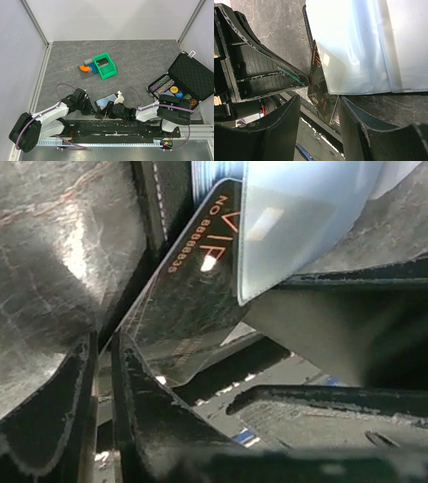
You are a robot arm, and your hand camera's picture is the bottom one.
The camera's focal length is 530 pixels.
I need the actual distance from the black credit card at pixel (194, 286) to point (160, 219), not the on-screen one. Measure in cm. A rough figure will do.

around 3 centimetres

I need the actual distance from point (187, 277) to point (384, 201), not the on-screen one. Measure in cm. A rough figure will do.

around 12 centimetres

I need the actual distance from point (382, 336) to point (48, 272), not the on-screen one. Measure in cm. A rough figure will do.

around 12 centimetres

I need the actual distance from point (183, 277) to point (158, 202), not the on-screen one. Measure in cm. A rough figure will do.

around 3 centimetres

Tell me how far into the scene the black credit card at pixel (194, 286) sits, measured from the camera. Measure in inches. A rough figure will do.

around 6 inches

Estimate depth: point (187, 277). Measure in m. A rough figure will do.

around 0.14 metres

